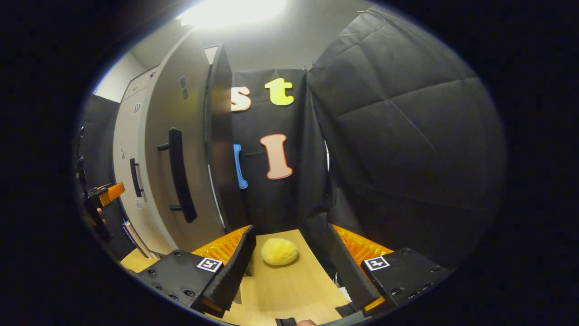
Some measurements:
I want to know how far the spot at pixel <233, 255> is from the camera.
(1) 12.2 centimetres
(2) 8.1 centimetres
2
Compute the depth of the spot at pixel <374, 140> in camera coordinates.
(1) 30.4 centimetres
(2) 13.7 centimetres
(3) 45.4 centimetres
(4) 20.4 centimetres
3
Find the depth of the spot at pixel <298, 64>.
(1) 174.3 centimetres
(2) 86.1 centimetres
(3) 714.8 centimetres
(4) 353.0 centimetres
2
